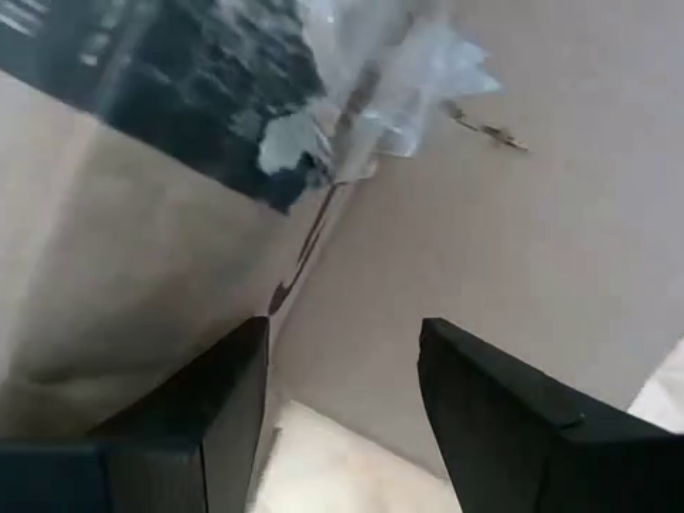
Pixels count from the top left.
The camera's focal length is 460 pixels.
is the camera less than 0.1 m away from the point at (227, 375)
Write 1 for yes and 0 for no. 1
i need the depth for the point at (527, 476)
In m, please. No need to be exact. 0.07 m
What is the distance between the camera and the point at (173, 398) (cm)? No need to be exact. 6 cm
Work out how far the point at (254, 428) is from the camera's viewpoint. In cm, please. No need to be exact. 9 cm
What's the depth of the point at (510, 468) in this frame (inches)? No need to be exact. 3 in
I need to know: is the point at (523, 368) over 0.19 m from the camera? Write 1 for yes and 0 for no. 0
